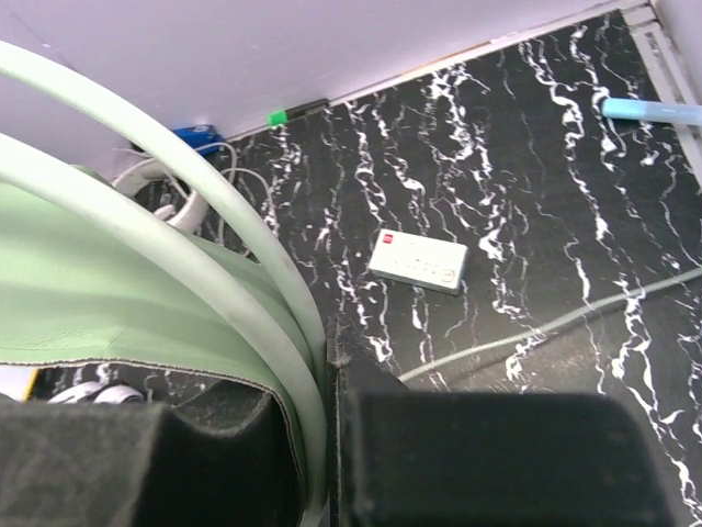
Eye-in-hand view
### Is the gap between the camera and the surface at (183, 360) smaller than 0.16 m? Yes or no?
Yes

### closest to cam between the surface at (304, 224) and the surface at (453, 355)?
surface at (453, 355)

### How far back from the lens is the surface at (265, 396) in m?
0.083

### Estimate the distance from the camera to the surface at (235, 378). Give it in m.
0.090

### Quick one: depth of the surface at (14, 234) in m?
0.086

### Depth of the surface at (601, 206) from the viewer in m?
0.570

